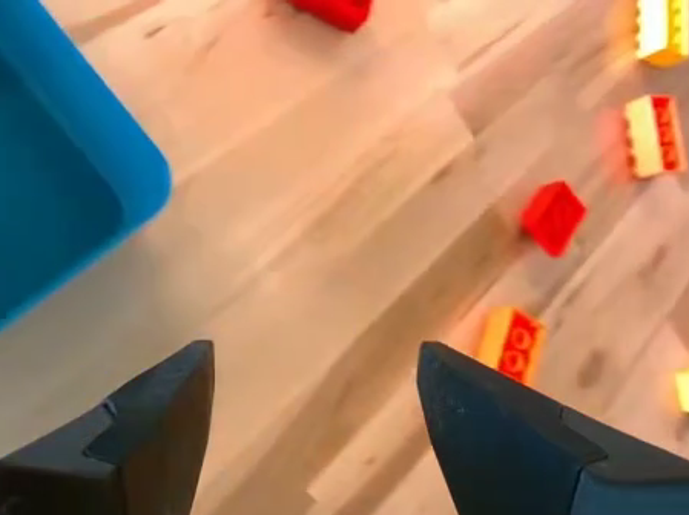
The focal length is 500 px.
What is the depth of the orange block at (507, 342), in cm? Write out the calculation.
True span ≈ 3.8 cm
Edges: (484, 336), (539, 351)
Span in pixels = √((539 − 484)² + (351 − 336)²) = 57 px
Distance from the camera = focal length × true span ÷ span in pixels = 500 × 3.8 ÷ 57 = 33.3 cm
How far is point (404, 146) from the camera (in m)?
0.334
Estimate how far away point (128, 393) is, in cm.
7.8
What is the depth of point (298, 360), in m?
0.291
